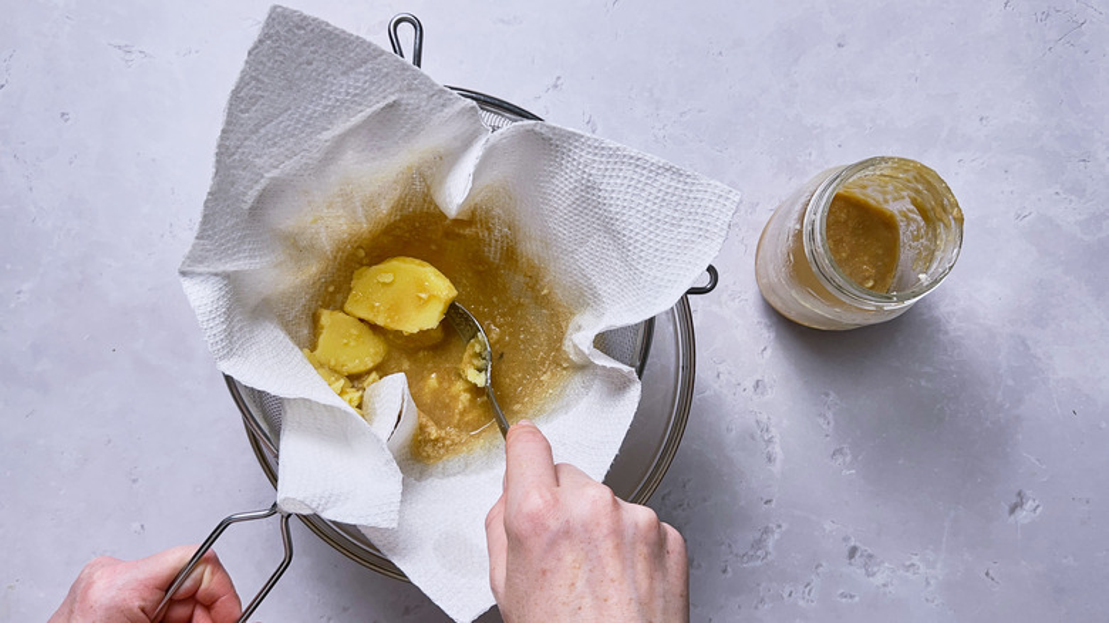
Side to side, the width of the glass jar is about 78 mm.
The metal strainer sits 602 mm from the camera.
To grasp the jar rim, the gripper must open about 74 mm.
